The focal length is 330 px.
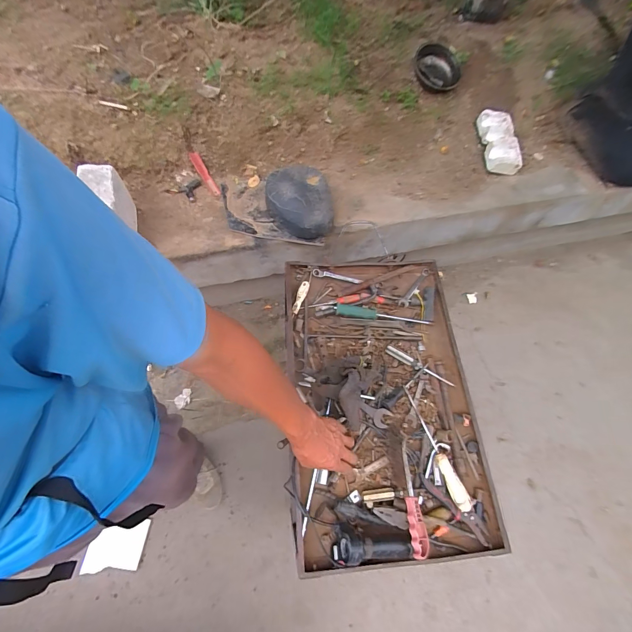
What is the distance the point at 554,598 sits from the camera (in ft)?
3.80

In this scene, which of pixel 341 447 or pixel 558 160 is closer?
pixel 341 447

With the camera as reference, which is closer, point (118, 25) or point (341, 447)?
point (341, 447)

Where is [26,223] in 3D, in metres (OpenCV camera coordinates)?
(-0.130, -0.042, 0.147)

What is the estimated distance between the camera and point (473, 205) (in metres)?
1.32

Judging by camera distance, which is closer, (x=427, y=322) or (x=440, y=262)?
(x=427, y=322)

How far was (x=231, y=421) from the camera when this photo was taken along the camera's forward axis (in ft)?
4.40

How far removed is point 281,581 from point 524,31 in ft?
8.52

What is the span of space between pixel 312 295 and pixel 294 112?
96.5 cm

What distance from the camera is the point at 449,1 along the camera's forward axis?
1664mm

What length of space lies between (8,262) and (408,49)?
1.95 m

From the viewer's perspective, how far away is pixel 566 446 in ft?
4.56

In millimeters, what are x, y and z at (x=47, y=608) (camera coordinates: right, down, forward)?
(-839, 916, 1026)

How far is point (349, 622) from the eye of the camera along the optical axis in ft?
3.57

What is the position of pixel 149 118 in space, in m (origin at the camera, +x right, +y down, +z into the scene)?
(-0.620, -0.737, 1.223)

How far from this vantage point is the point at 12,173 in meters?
0.14

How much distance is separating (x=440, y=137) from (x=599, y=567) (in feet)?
6.03

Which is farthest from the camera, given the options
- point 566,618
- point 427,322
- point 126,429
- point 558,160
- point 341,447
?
point 558,160

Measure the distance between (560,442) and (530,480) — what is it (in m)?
0.23

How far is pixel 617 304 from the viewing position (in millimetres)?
1728

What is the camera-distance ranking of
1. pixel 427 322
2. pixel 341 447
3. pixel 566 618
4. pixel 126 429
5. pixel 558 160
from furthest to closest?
pixel 558 160 → pixel 566 618 → pixel 427 322 → pixel 341 447 → pixel 126 429

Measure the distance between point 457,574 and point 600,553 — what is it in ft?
1.87

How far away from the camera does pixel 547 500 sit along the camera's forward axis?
130.4 cm
